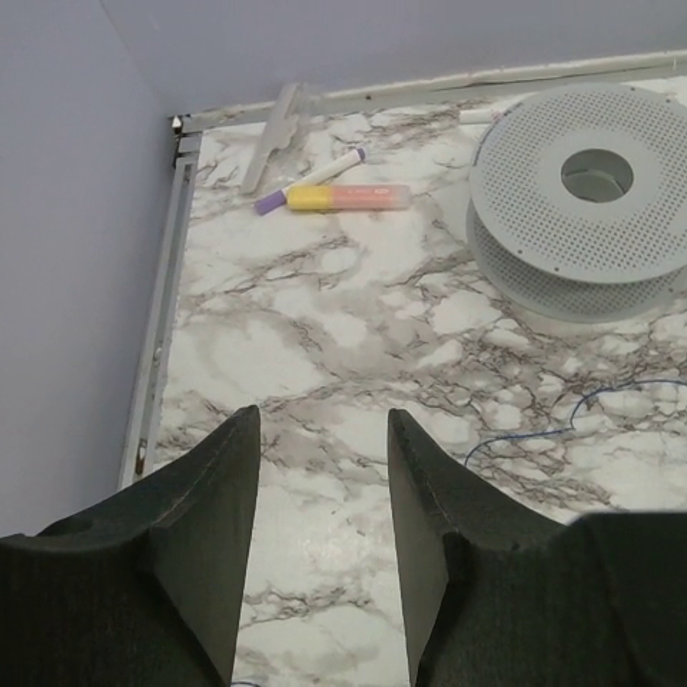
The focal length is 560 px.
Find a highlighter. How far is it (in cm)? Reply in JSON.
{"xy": [382, 196], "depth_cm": 53.2}
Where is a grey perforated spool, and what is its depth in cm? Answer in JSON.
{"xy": [603, 185], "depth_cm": 45.9}
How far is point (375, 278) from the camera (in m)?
0.509
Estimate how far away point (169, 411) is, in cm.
48.7
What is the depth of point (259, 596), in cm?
41.4
